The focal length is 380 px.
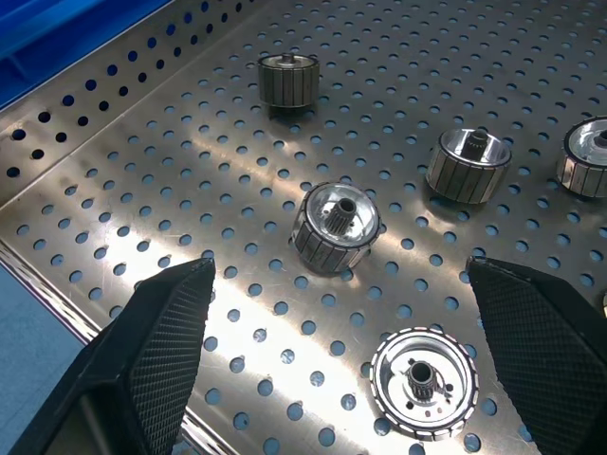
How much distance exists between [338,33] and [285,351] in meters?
0.243

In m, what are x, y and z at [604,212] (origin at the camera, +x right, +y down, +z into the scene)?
(0.173, -0.010, 0.209)

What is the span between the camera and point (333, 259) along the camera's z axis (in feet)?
0.585

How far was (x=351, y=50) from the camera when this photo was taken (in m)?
0.279

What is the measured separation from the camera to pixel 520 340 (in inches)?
3.11

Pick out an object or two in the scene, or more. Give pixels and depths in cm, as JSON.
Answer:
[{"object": "roller", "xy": [423, 382], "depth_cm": 13.8}]

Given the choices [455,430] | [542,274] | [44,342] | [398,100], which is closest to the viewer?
[542,274]

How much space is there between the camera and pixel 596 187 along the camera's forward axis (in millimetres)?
200

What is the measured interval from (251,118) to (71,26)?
0.363 ft

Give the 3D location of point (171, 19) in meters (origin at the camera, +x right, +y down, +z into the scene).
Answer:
(-0.083, -0.139, 0.244)

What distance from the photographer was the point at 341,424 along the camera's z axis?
6.30 inches

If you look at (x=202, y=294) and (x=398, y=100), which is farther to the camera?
(x=398, y=100)

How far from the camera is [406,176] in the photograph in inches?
8.75

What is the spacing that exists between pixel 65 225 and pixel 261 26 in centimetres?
20.8

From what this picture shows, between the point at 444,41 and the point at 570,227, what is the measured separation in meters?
0.167

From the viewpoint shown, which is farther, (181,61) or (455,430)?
(181,61)

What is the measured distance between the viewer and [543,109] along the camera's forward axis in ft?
0.807

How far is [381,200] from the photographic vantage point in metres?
0.215
